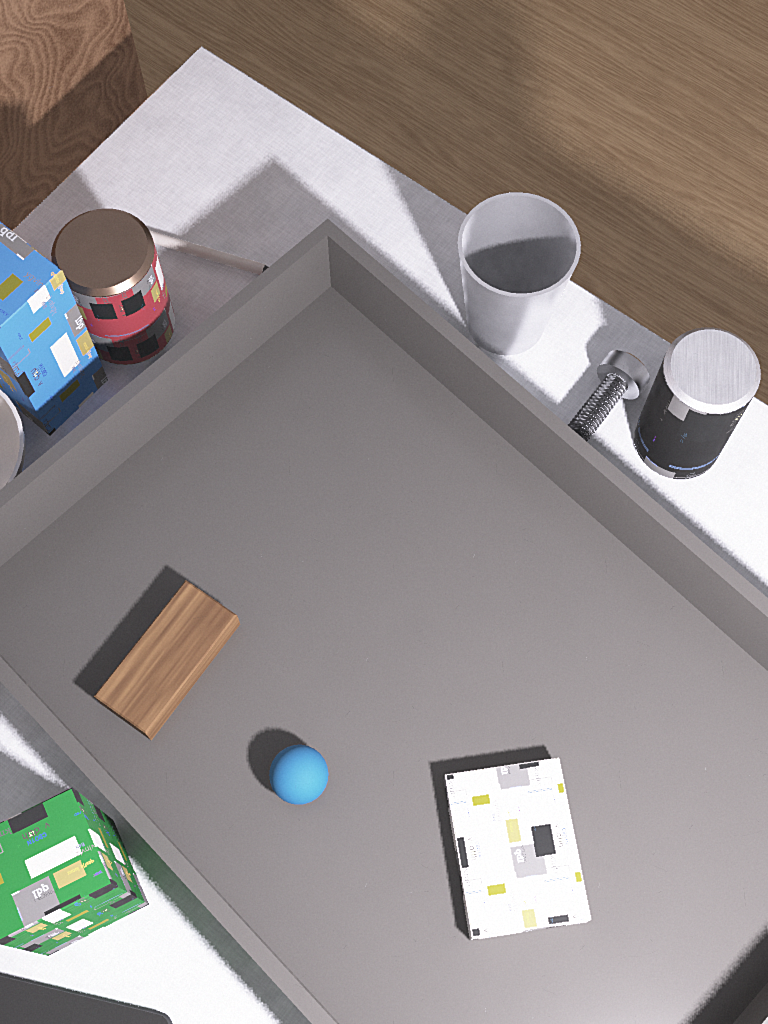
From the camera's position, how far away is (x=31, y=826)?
76.9 cm

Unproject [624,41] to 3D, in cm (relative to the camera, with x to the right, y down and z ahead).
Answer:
(35.4, -69.3, 193.2)

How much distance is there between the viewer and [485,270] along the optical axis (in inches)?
40.22

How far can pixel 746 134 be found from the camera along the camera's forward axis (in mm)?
1870

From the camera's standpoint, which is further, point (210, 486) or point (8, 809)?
point (210, 486)

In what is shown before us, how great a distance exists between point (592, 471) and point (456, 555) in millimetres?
120

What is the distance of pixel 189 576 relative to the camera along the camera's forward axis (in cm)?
96.0

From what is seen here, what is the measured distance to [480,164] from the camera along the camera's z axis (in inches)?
72.86

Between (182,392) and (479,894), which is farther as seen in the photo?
(182,392)

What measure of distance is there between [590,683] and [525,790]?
0.097 m

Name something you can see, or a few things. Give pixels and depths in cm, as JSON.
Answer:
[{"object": "box", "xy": [515, 849], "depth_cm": 86.6}]

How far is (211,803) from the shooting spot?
899 millimetres

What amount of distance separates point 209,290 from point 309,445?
0.529 ft

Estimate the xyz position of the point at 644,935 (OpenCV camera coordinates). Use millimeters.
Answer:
(172, 280, 867)

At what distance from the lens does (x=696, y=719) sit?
92.1 cm

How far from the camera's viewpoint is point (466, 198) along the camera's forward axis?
1.830m

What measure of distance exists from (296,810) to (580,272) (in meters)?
1.085

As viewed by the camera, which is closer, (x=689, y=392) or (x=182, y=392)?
(x=689, y=392)
